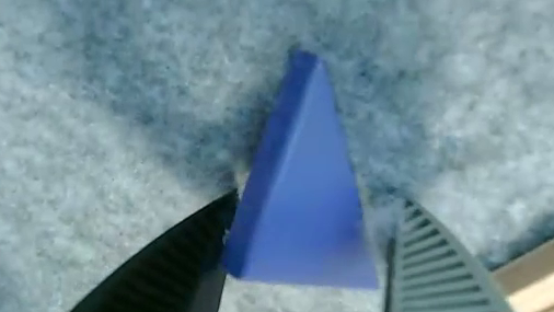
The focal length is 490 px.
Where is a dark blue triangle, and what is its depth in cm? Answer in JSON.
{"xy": [298, 229], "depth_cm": 11.9}
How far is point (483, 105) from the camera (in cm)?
11.4
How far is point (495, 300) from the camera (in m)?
0.087
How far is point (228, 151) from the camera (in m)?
0.127
